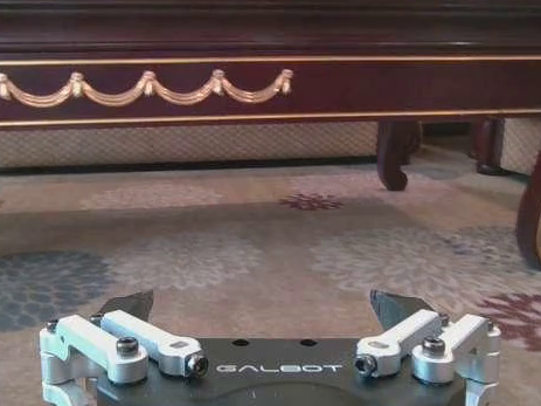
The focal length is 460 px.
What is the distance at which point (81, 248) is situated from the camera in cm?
104.2

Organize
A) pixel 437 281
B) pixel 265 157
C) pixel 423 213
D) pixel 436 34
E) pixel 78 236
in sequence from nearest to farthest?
pixel 436 34 < pixel 437 281 < pixel 78 236 < pixel 423 213 < pixel 265 157

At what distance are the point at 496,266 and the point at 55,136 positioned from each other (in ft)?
5.412

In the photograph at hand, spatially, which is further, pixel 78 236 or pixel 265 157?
pixel 265 157

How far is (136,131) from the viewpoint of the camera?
1.876m

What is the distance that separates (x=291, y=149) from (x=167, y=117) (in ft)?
4.343

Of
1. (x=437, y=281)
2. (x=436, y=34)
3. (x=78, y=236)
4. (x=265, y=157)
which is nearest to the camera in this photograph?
(x=436, y=34)

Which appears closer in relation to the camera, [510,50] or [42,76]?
[42,76]

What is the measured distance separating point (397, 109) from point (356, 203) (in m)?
0.677

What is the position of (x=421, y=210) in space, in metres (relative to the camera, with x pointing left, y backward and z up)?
(-0.440, -1.373, -0.020)

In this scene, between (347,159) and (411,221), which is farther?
(347,159)

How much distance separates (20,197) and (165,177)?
547 mm

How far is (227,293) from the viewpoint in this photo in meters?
0.826

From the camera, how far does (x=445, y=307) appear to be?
0.787 meters

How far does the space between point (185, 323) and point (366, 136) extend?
151.6cm

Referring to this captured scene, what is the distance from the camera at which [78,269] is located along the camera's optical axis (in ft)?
3.018

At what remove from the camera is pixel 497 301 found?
2.675 feet

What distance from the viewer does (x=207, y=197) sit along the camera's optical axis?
151.0cm

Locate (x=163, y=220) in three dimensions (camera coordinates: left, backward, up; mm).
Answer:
(299, -1254, -48)

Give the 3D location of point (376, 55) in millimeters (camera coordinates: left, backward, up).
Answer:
(-172, -752, 241)

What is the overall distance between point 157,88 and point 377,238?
2.160ft

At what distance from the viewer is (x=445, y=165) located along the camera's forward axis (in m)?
2.111

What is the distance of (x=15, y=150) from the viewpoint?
181.8 cm
